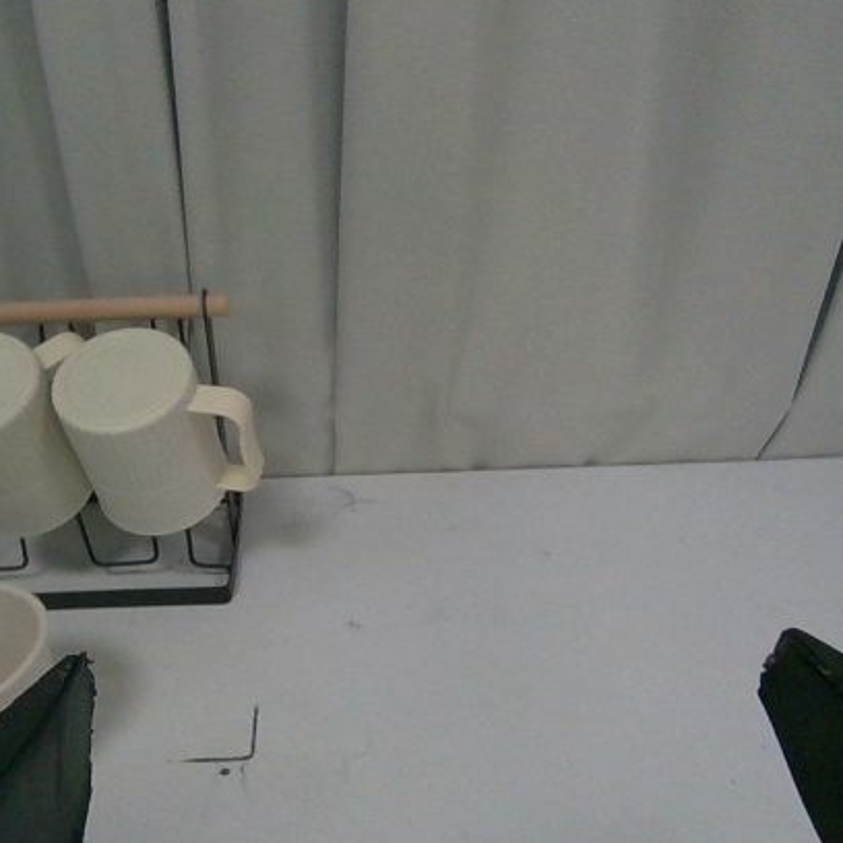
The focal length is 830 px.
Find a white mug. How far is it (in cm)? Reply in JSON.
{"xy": [133, 403], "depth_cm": 42.2}
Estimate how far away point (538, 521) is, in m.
0.591
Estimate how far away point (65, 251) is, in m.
0.529
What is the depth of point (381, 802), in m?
0.390
